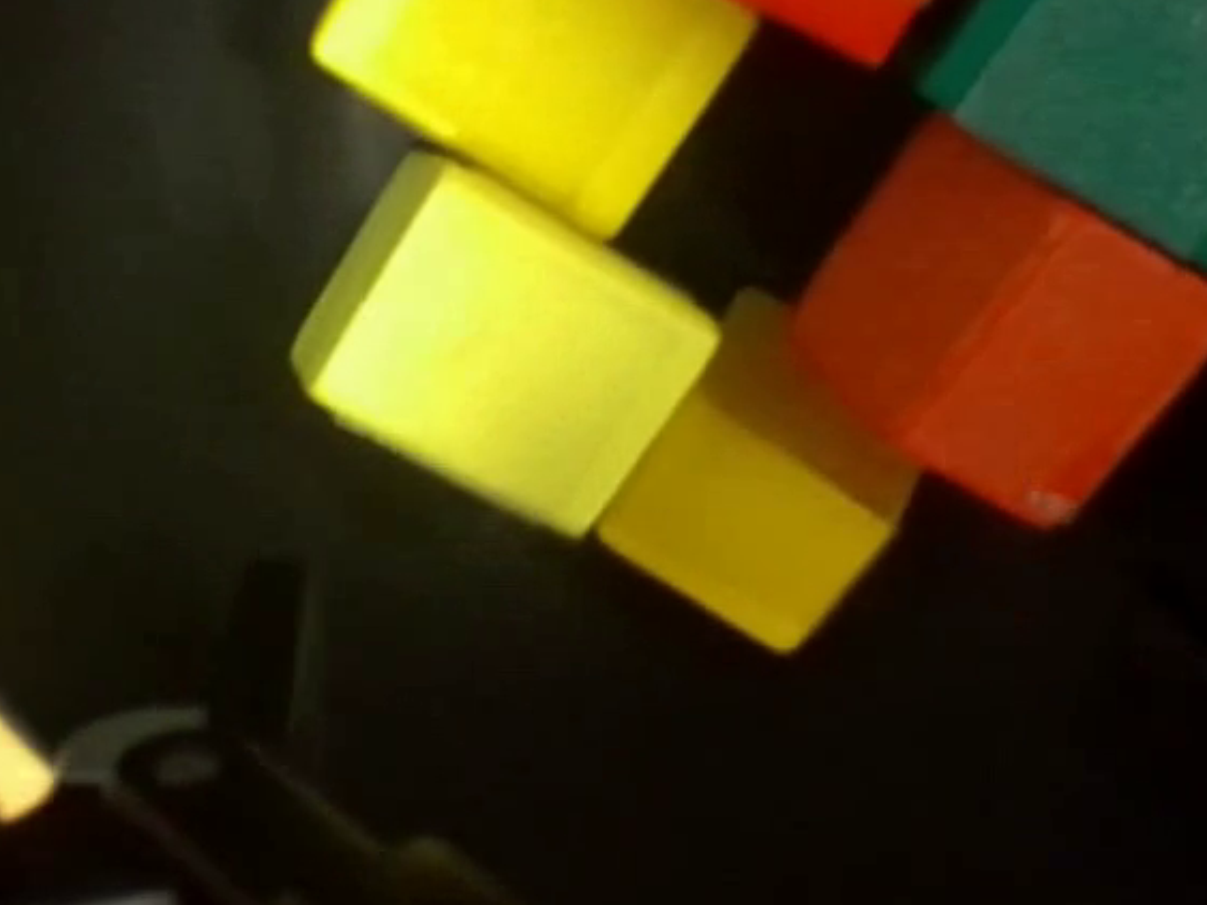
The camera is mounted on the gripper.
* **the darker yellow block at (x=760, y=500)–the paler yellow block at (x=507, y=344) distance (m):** 0.033
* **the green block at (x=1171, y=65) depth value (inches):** 5.8
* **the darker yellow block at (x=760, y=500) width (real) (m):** 0.027
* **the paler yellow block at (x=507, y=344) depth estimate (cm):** 16.6
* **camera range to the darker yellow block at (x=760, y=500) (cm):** 17.3
